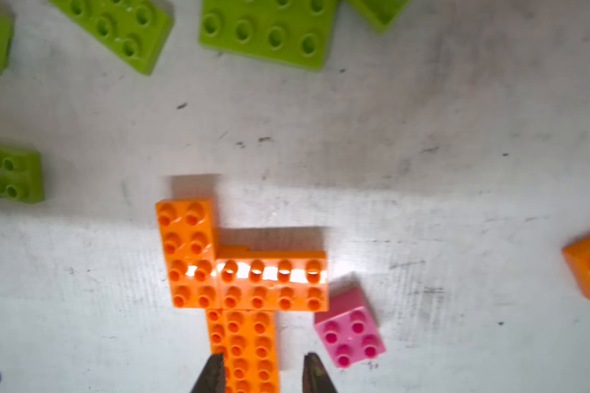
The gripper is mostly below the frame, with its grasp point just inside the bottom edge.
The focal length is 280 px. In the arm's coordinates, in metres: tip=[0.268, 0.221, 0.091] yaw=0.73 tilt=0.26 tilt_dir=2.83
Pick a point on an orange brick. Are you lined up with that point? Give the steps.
Orange brick: at (263, 280)
Going straight down, the gripper lands at: (279, 283)
Error right in the image ≈ -0.009 m
Error up in the image ≈ 0.002 m
Image right, in the arm's axes = (cos(yaw), sin(yaw)) = (cos(0.73), sin(0.73)) = (0.745, 0.667)
Image up, in the arm's axes = (-sin(yaw), cos(yaw)) = (-0.667, 0.745)
Move = error right * image right + error up * image up = -0.009 * (0.745, 0.667) + 0.002 * (-0.667, 0.745) = (-0.008, -0.005) m
Goal = tip + move = (0.268, 0.221) + (-0.008, -0.005) = (0.260, 0.216) m
Distance to move = sqrt((-0.008)^2 + (-0.005)^2) = 0.009 m
Lined up (within 0.02 m)? 0.009 < 0.02, so yes
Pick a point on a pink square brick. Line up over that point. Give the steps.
Pink square brick: at (346, 328)
Going straight down, the gripper lands at: (279, 283)
Error right in the image ≈ 0.038 m
Error up in the image ≈ -0.026 m
Image right, in the arm's axes = (cos(yaw), sin(yaw)) = (cos(0.73), sin(0.73)) = (0.745, 0.667)
Image up, in the arm's axes = (-sin(yaw), cos(yaw)) = (-0.667, 0.745)
Move = error right * image right + error up * image up = 0.038 * (0.745, 0.667) + (-0.026) * (-0.667, 0.745) = (0.046, 0.006) m
Goal = tip + move = (0.268, 0.221) + (0.046, 0.006) = (0.314, 0.227) m
Distance to move = sqrt(0.046^2 + 0.006^2) = 0.046 m
Lined up before moving (within 0.02 m)? 0.046 >= 0.02, so no
